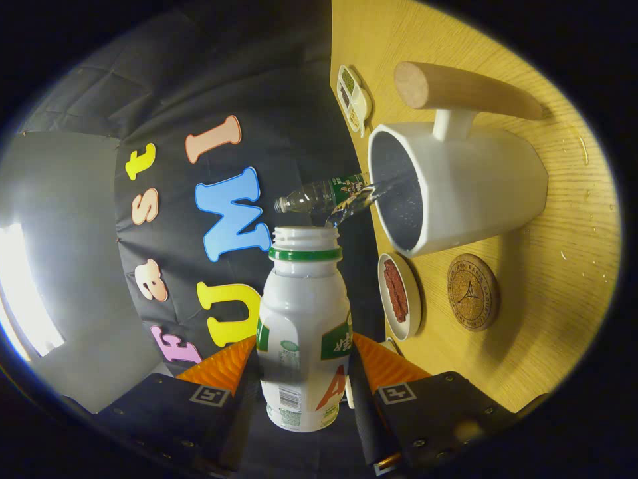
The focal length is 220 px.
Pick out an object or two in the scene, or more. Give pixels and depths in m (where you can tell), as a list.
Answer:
- cup (474, 189): 0.077 m
- coaster (472, 292): 0.172 m
- white bottle (304, 326): 0.092 m
- table (547, 313)

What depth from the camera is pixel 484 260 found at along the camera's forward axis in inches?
6.05

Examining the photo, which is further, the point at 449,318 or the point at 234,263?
the point at 234,263

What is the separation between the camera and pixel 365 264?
2.388 ft

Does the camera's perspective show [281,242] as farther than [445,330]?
No

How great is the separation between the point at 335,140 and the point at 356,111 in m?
0.346

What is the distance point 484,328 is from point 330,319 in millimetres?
173

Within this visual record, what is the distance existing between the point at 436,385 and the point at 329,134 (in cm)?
81.8

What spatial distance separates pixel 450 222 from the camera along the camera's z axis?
0.082 meters

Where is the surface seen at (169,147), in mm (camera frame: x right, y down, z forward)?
(-661, -486, 723)

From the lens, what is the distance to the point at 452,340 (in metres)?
0.217

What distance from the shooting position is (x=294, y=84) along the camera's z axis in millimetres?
680

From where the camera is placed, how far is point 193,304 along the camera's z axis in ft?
2.525

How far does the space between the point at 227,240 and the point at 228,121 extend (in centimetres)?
56.0

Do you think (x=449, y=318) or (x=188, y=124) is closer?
(x=449, y=318)

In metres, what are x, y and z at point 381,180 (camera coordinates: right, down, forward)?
(0.041, -0.044, 0.135)

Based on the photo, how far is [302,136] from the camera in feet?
2.330

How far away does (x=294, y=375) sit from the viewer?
0.300ft
